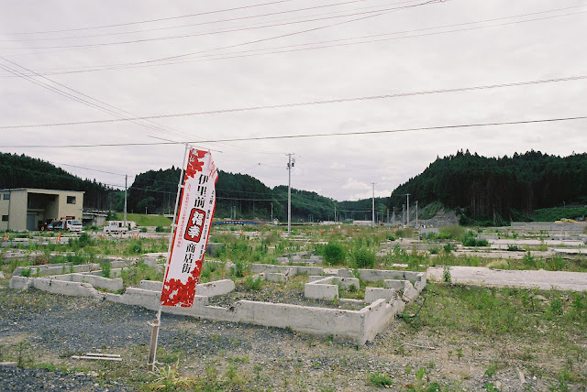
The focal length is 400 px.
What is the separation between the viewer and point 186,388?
203 inches

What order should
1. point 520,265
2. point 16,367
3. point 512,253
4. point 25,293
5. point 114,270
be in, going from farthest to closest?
point 512,253, point 520,265, point 114,270, point 25,293, point 16,367

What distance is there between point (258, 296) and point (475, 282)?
732 centimetres

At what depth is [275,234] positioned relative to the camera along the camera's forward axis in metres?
36.3

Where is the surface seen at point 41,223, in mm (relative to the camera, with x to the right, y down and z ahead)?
(-32548, 3616, 52312)

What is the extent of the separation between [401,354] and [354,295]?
4.34 meters

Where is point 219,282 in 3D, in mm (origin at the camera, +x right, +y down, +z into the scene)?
(-2068, 2428, 11336)

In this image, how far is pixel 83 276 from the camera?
12578 millimetres

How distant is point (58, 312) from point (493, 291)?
1134cm

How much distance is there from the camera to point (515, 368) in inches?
237

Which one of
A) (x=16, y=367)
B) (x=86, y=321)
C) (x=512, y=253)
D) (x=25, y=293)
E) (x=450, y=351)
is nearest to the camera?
(x=16, y=367)

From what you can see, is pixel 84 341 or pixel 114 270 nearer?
pixel 84 341

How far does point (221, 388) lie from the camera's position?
5.16 m

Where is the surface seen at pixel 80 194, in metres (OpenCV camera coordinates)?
(-29.00, -0.19, 55.03)

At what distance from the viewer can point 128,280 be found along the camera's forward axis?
13.4 m

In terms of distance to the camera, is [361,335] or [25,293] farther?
[25,293]

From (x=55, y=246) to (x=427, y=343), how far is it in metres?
23.0

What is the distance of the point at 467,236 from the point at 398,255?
46.5ft

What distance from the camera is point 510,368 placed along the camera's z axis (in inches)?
237

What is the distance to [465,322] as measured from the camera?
863 cm

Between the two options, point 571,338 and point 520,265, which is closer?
point 571,338

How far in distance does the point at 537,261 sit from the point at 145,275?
54.1 feet

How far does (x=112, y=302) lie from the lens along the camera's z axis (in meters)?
10.4
